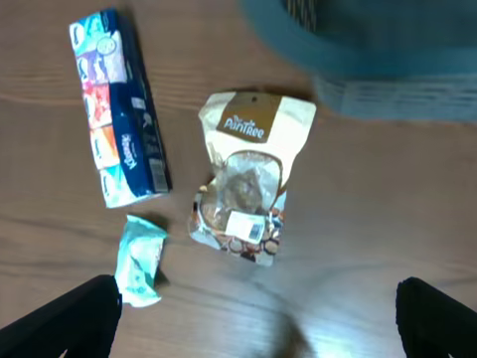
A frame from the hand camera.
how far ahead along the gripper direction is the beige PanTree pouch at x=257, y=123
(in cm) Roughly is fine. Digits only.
32
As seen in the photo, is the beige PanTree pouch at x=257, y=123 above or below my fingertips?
above
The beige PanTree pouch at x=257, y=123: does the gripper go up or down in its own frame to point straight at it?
down
